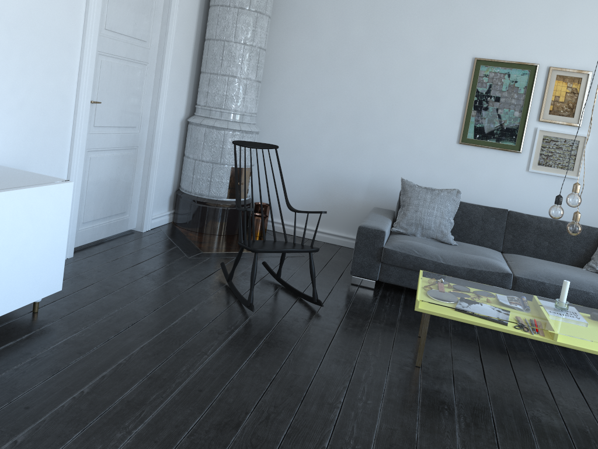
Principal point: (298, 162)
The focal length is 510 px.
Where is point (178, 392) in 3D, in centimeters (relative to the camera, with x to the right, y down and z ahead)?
(-53, 101, 226)

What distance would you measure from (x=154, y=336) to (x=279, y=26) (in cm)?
350

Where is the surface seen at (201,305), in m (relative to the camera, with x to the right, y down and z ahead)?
(-0.61, 0.89, 3.23)

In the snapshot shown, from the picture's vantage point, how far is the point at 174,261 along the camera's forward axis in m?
3.98

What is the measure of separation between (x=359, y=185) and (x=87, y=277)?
2733 mm

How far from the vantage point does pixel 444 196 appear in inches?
175

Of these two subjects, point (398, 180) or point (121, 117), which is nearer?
point (121, 117)

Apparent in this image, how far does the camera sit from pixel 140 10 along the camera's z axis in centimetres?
413

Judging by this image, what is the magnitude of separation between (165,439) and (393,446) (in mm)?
917

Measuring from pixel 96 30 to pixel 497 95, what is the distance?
11.4ft

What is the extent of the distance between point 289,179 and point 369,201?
863 mm

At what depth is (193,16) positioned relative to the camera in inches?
191

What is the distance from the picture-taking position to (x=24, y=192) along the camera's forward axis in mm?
2448

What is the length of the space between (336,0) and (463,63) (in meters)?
1.39

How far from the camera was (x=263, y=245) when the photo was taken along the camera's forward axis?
3.46 m

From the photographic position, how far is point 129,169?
4.38 m

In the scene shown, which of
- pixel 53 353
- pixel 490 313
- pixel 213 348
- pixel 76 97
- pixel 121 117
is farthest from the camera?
pixel 490 313

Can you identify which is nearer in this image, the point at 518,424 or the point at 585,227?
the point at 518,424

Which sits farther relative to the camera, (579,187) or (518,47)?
(518,47)

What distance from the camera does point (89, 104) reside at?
3600mm

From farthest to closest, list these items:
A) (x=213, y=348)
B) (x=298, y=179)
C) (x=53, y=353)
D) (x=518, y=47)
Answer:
(x=298, y=179)
(x=518, y=47)
(x=213, y=348)
(x=53, y=353)

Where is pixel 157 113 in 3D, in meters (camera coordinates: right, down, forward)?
(-1.24, -0.44, 4.51)

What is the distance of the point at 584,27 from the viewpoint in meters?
4.56
